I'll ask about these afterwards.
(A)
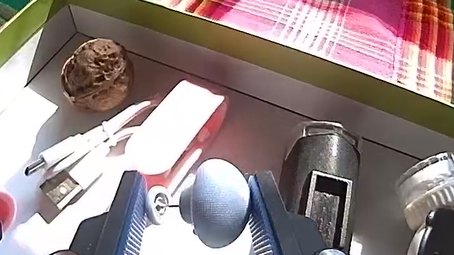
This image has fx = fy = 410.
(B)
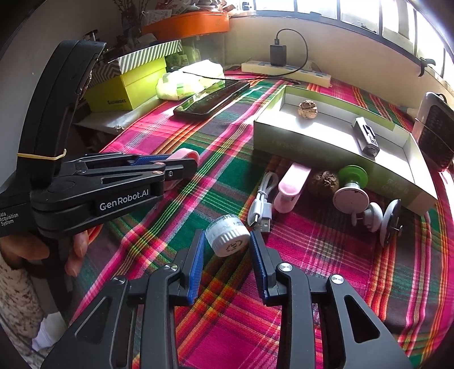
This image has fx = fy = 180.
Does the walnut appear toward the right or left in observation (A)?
left
